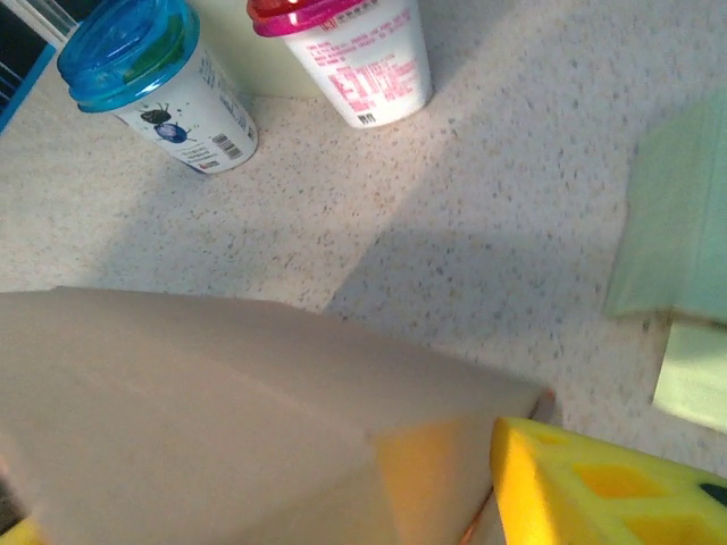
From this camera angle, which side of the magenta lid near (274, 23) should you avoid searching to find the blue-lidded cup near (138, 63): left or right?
right
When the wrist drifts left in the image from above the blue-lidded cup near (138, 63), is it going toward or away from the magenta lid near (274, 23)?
away from
